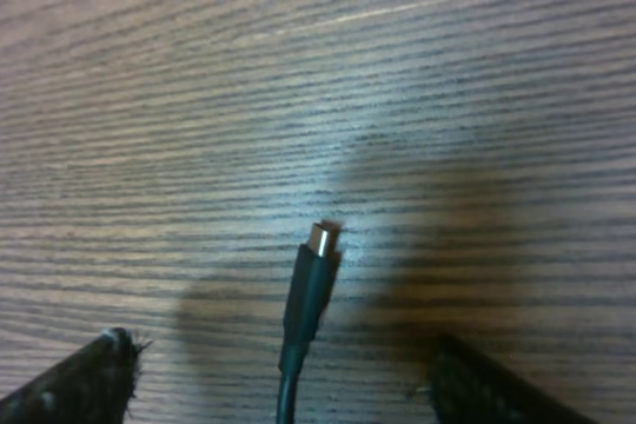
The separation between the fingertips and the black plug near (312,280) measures 1.9 cm.
